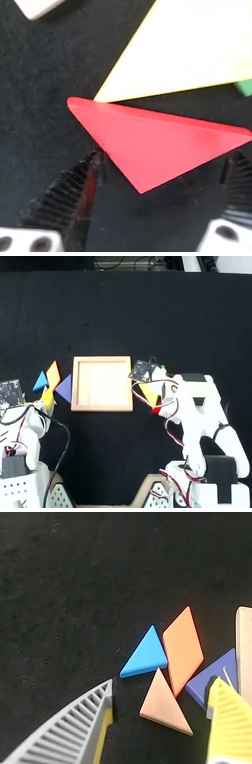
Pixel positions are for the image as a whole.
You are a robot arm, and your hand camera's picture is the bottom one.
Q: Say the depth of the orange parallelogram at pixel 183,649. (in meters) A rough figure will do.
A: Roughly 0.19 meters.
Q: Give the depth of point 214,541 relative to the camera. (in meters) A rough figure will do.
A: About 0.26 meters.
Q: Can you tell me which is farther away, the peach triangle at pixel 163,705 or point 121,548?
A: Point 121,548 lies farther out.
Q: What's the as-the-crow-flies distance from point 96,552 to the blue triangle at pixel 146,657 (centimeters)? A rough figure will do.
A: My estimate is 12 centimeters.
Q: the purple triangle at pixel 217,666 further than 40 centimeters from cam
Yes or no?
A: no
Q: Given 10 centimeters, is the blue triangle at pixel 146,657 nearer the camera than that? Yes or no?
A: no
